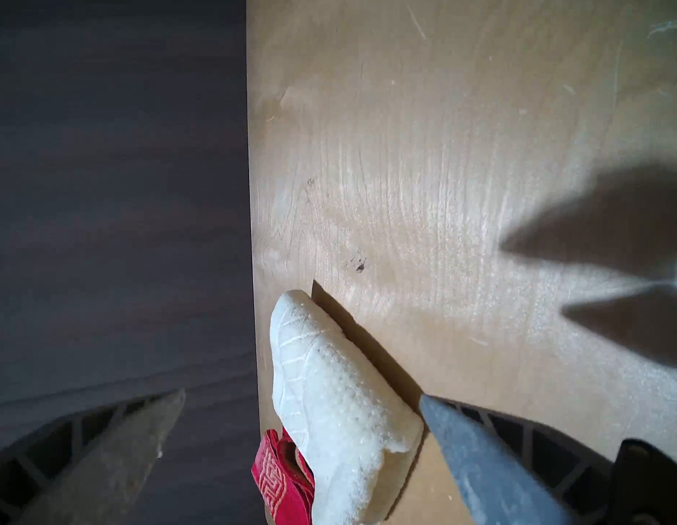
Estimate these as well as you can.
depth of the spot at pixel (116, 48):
74.7 cm.
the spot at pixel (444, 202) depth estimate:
20.8 cm.
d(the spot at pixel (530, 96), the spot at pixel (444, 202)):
7.0 cm.
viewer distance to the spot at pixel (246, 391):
124.7 cm.
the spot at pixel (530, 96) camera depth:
15.7 cm.
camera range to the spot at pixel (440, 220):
21.3 cm.
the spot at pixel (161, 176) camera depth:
90.4 cm.
